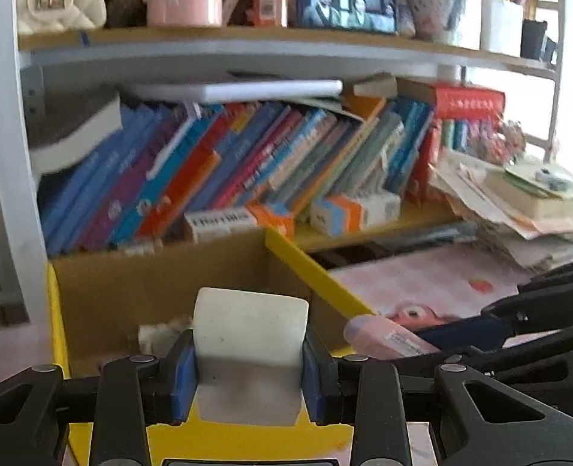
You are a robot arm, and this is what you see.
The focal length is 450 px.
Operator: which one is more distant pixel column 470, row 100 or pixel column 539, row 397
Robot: Pixel column 470, row 100.
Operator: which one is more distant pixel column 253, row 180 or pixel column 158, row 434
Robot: Pixel column 253, row 180.
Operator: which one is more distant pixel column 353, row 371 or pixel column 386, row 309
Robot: Pixel column 386, row 309.
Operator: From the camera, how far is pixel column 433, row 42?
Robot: About 592 millimetres.
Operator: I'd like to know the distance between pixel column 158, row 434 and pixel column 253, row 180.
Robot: About 439 millimetres.
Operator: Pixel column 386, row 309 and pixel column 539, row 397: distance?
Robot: About 447 millimetres.
